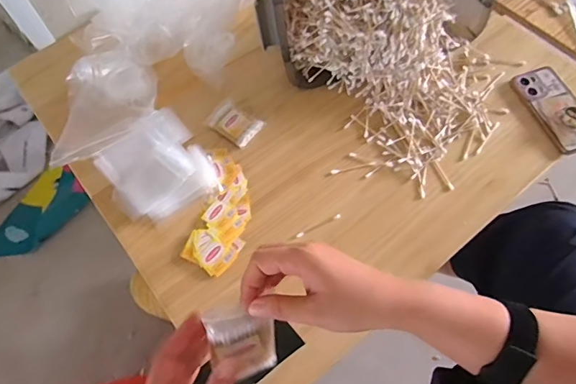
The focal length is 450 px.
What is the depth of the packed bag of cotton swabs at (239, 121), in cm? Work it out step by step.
Edge pixels: (214, 109), (254, 136)
True size ≈ 8.0 cm
Size in the image = √((254 - 214)² + (136 - 109)²) = 48 px
Depth = focal length × true size / size in the image = 450 × 8.0 / 48 = 75.0 cm
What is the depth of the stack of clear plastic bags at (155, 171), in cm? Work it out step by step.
Edge pixels: (135, 122), (192, 202)
True size ≈ 15.4 cm
Size in the image = √((192 - 135)² + (202 - 122)²) = 98 px
Depth = focal length × true size / size in the image = 450 × 15.4 / 98 = 70.7 cm
